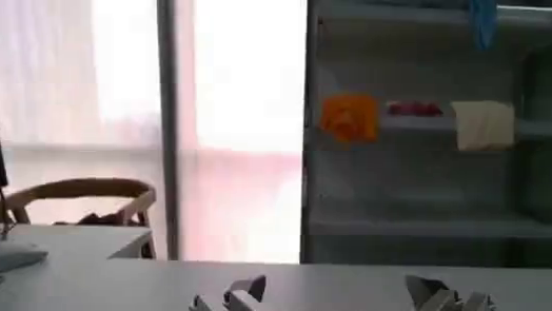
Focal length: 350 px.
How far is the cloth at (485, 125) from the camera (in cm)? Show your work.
Actual span: about 19.4 cm
Edges: (456, 125), (513, 125)
Span in the image = 513 - 456 = 57 px
Distance from the camera = focal length * actual span / span in the image = 350 * 19.4 / 57 = 119.1 cm
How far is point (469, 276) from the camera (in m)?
0.62
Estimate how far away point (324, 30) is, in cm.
130.0
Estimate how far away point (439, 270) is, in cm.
64.4
